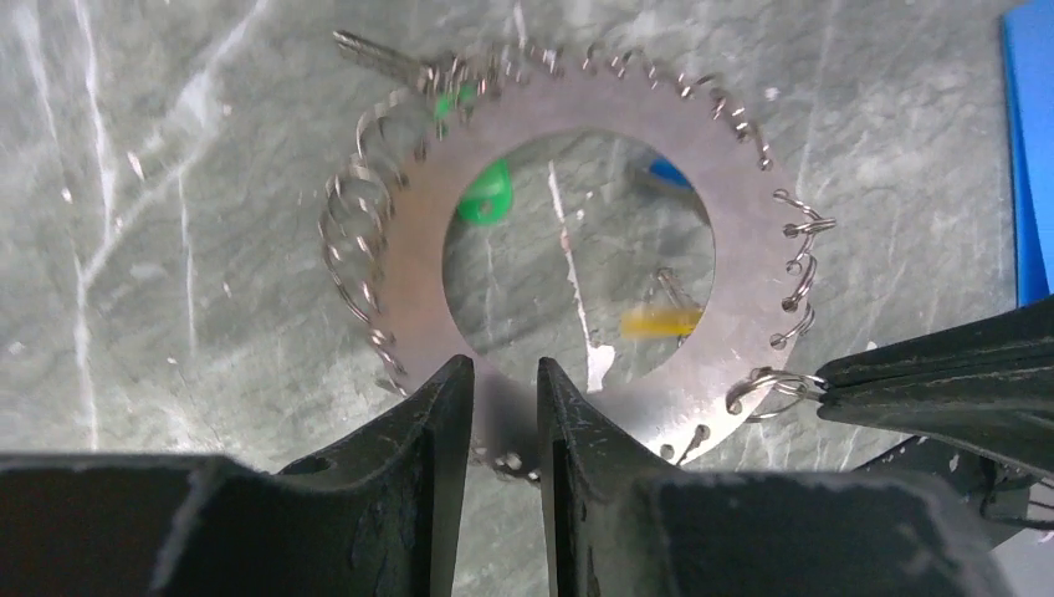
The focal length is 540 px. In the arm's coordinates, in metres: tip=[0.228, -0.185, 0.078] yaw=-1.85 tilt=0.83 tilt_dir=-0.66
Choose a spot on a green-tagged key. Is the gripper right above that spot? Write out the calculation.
Green-tagged key: pixel (485, 205)
Where the gripper would land: (446, 325)
Error right in the picture ≈ 0.014 m
Error up in the picture ≈ 0.046 m
Picture right, in the arm's axes = (cos(yaw), sin(yaw)) = (cos(-1.85), sin(-1.85)) = (-0.276, -0.961)
Picture up, in the arm's axes = (-sin(yaw), cos(yaw)) = (0.961, -0.276)
Move = error right × picture right + error up × picture up = 0.014 × (-0.276, -0.961) + 0.046 × (0.961, -0.276) = (0.040, -0.026) m
Goal = tip + move = (0.228, -0.185) + (0.040, -0.026) = (0.268, -0.211) m
Distance to move = √(0.040² + (-0.026)²) = 0.048 m
Lined up (within 0.02 m)? 0.048 ≥ 0.02, so no
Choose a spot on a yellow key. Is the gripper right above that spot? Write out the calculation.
Yellow key: pixel (649, 322)
Where the gripper would land: (446, 325)
Error right in the picture ≈ 0.094 m
Error up in the picture ≈ -0.004 m
Picture right, in the arm's axes = (cos(yaw), sin(yaw)) = (cos(-1.85), sin(-1.85)) = (-0.276, -0.961)
Picture up, in the arm's axes = (-sin(yaw), cos(yaw)) = (0.961, -0.276)
Move = error right × picture right + error up × picture up = 0.094 × (-0.276, -0.961) + (-0.004) × (0.961, -0.276) = (-0.030, -0.089) m
Goal = tip + move = (0.228, -0.185) + (-0.030, -0.089) = (0.198, -0.274) m
Distance to move = √((-0.030)² + (-0.089)²) = 0.094 m
Lined up (within 0.02 m)? 0.094 ≥ 0.02, so no
